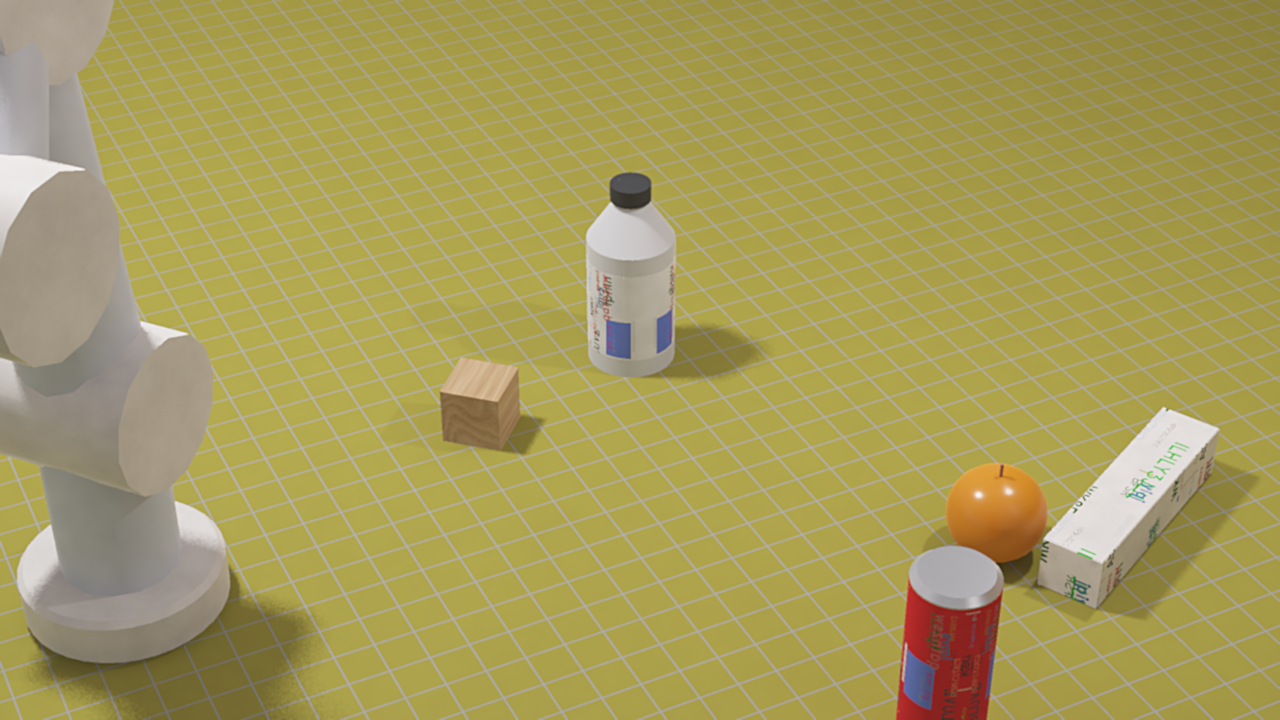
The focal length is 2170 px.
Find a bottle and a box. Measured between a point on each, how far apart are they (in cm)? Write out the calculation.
Bottle: pixel (631, 282), depth ≈ 155.8 cm
Box: pixel (1127, 507), depth ≈ 141.8 cm
Difference across the image ≈ 35.8 cm
Depth difference = 155.8 - 141.8 = 14.0 cm
Straight-line distance = √(difference across the image² + depth difference²) = √(35.8² + 14.0²) = 38.4 cm
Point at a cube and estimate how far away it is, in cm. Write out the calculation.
Location: (480, 404)
Edges: (472, 445), (487, 362)
Size in the image = √((487 - 472)² + (445 - 362)²) = 84 px
Physical size ≈ 6.0 cm
Distance from the camera = focal length × physical size / size in the image = 2170 × 6.0 / 84 = 155.0 cm
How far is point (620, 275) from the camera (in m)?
1.556
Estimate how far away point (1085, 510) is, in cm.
141.5
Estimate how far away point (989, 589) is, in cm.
120.8
